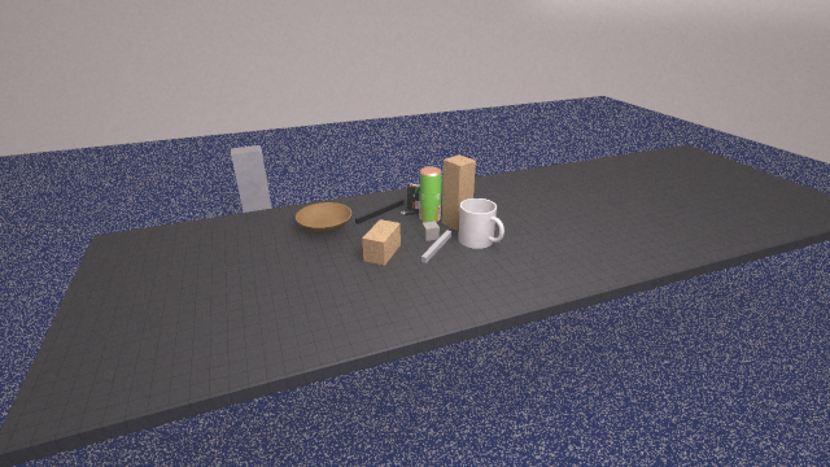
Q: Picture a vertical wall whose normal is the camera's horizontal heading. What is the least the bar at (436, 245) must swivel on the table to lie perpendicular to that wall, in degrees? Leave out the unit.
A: 28
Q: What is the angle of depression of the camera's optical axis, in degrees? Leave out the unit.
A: 29
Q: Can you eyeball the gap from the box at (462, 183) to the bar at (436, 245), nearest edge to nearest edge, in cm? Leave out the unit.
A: 3
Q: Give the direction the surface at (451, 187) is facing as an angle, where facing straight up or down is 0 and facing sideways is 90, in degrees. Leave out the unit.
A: 90
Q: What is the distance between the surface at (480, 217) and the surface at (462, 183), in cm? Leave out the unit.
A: 10
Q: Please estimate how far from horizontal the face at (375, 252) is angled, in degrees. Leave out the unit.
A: 90
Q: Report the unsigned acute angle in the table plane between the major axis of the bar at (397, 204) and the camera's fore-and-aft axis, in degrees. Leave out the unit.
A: 45
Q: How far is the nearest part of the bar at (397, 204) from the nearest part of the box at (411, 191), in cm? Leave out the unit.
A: 2
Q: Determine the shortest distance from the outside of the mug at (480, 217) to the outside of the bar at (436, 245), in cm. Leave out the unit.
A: 2
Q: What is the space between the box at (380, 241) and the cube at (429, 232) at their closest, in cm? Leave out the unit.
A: 6
